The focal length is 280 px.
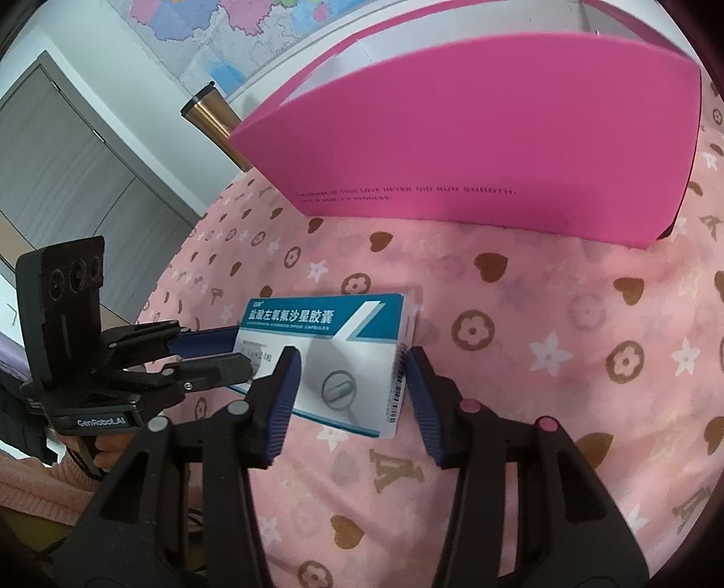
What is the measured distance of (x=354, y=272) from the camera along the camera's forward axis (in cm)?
18.1

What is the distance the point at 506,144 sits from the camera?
9.2 centimetres

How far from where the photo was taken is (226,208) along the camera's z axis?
0.41 metres

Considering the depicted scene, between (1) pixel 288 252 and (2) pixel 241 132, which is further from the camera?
(1) pixel 288 252

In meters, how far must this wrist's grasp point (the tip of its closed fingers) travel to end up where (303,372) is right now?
0.03

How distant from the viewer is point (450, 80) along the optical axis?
79mm

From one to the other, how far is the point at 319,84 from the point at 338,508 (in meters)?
0.34

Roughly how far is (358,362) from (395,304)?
3.0cm

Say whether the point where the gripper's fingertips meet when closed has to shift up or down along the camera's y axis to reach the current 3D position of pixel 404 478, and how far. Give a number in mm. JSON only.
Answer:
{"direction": "down", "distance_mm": 46}

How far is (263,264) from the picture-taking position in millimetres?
247

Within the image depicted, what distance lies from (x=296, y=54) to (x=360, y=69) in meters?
0.40

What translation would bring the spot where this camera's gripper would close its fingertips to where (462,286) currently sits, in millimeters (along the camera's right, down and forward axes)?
(56, -35, 6)

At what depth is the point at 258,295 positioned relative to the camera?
226mm

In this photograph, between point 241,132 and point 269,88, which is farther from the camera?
point 269,88

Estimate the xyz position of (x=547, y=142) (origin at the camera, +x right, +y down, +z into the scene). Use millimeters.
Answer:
(77, -56, 79)

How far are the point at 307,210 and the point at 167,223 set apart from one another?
1.33 metres

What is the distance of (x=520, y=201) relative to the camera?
0.380 ft

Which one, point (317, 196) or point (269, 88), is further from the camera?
point (269, 88)

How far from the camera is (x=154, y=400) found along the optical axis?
10.7 centimetres

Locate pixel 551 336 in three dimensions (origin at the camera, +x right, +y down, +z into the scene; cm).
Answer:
(8.7, 2.3, 9.6)

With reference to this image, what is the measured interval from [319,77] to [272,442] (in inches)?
12.27

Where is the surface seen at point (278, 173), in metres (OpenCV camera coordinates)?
(-0.059, -0.089, 0.207)

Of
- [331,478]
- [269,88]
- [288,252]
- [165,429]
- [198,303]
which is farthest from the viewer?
[269,88]

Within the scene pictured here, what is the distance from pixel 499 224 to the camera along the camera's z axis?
14.0 cm

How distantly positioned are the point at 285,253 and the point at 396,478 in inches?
7.66

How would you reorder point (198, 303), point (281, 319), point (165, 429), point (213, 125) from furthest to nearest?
point (213, 125)
point (198, 303)
point (281, 319)
point (165, 429)

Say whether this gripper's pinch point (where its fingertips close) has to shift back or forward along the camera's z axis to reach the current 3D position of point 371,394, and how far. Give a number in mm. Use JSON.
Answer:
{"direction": "back", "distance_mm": 21}
